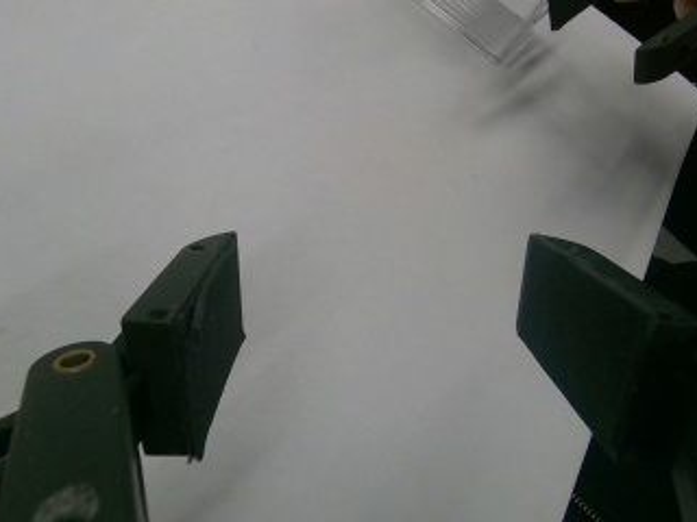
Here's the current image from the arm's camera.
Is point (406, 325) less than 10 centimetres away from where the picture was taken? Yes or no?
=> no
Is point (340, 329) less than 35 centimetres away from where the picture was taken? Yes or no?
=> yes
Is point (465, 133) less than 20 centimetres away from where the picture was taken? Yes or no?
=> no
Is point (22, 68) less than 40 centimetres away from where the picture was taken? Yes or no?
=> yes
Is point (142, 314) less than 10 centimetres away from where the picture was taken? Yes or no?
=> yes
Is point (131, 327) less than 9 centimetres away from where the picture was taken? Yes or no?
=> yes
